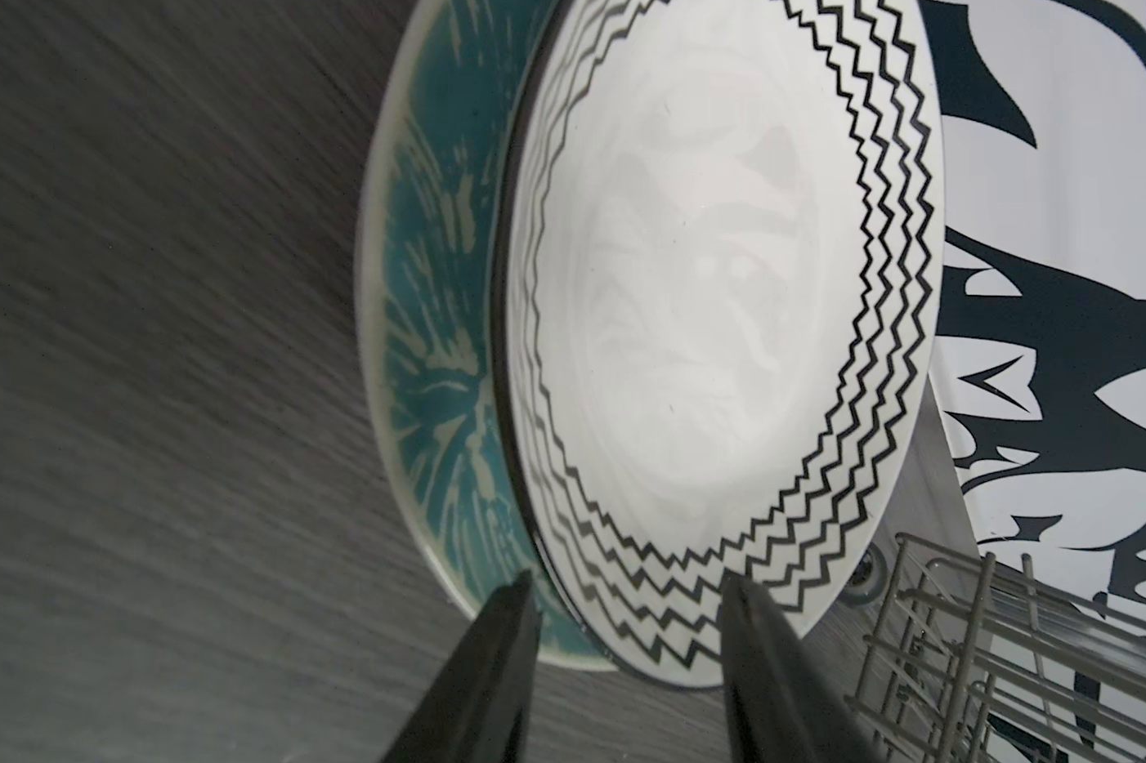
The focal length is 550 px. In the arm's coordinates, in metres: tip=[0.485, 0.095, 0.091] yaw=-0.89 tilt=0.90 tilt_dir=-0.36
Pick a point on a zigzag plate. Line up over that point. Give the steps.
Zigzag plate: at (712, 261)
Where the gripper would land: (577, 593)
Error right in the picture ≈ 0.087 m
Error up in the picture ≈ 0.060 m
Picture right, in the arm's axes = (cos(yaw), sin(yaw)) = (cos(-0.89), sin(-0.89)) = (0.629, -0.777)
Picture up, in the arm's axes = (-sin(yaw), cos(yaw)) = (0.777, 0.629)
Move = error right × picture right + error up × picture up = 0.087 × (0.629, -0.777) + 0.060 × (0.777, 0.629) = (0.101, -0.030) m
New position = tip + move = (0.485, 0.095) + (0.101, -0.030) = (0.586, 0.065) m
Distance to move = √(0.101² + (-0.030)²) = 0.105 m
Lined up already (within 0.02 m)? 0.105 ≥ 0.02, so no
